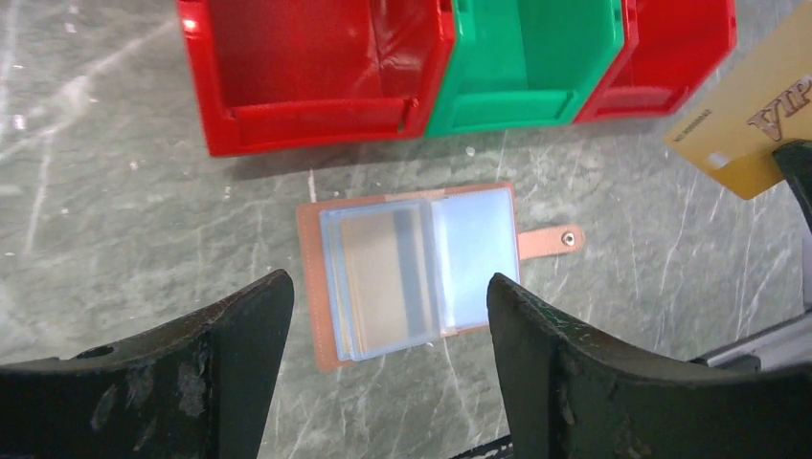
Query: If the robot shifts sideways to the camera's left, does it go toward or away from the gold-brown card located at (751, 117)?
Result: Away from.
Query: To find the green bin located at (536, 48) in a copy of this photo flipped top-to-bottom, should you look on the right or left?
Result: Right.
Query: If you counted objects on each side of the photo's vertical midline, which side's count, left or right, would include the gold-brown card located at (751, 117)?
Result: Right.
